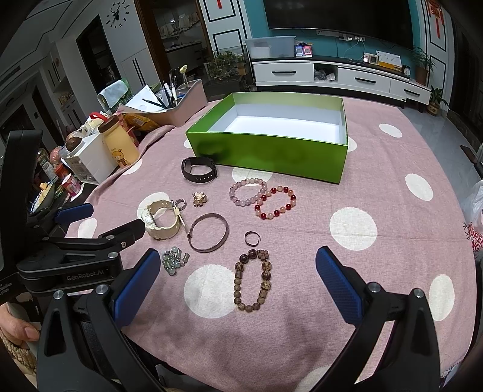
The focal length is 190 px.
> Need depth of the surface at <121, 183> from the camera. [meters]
0.390 m
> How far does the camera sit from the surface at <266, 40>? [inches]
50.6 in
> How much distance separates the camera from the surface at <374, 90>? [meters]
1.263 m
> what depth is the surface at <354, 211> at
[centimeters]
22.8 cm
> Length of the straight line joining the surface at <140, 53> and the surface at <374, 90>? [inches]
117.9 in
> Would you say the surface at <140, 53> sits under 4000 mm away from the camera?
yes
